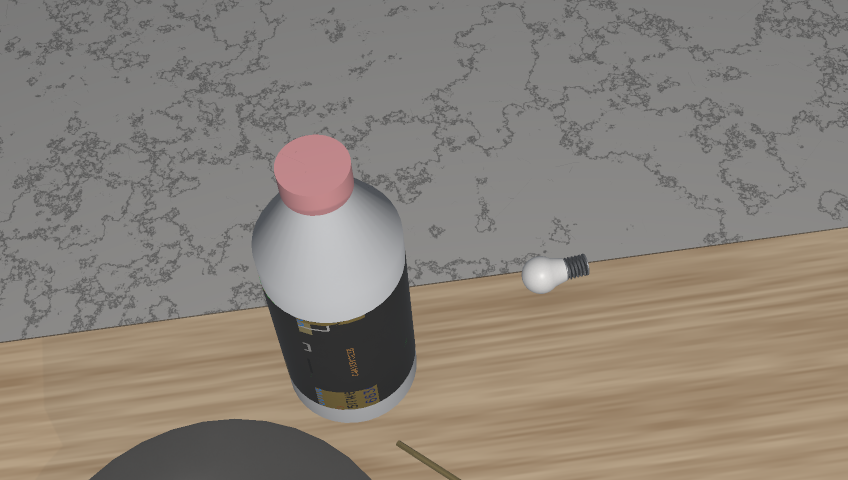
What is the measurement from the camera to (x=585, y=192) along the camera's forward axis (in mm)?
1466

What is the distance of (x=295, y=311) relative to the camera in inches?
19.21

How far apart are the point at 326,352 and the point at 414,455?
75mm

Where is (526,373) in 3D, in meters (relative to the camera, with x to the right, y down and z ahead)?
(0.051, 0.067, 0.583)

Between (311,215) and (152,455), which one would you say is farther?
(152,455)

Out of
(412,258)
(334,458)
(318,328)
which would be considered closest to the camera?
(318,328)

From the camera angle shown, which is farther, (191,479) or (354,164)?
(354,164)

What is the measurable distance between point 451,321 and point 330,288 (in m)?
0.140

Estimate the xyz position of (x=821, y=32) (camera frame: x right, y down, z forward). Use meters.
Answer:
(0.543, -0.284, 1.597)

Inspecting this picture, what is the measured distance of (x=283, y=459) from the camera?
55.0cm

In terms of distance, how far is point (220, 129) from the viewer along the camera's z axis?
1549 millimetres

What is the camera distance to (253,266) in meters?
1.427

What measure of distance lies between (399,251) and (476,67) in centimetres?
113.0

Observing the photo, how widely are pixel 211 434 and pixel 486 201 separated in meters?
0.936

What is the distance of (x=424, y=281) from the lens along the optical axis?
140.4 centimetres

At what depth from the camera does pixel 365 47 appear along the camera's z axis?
1619 millimetres

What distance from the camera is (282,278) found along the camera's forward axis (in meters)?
0.477
